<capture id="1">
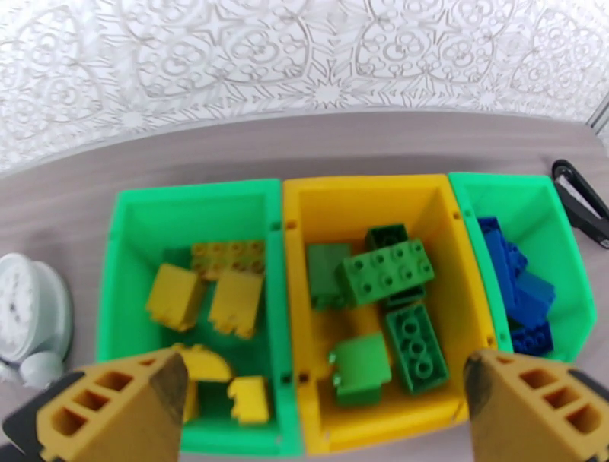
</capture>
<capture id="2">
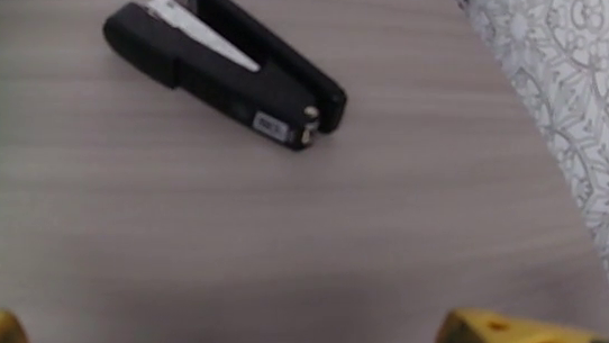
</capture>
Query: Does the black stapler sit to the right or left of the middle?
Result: left
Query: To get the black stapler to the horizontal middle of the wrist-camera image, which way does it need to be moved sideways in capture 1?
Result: left
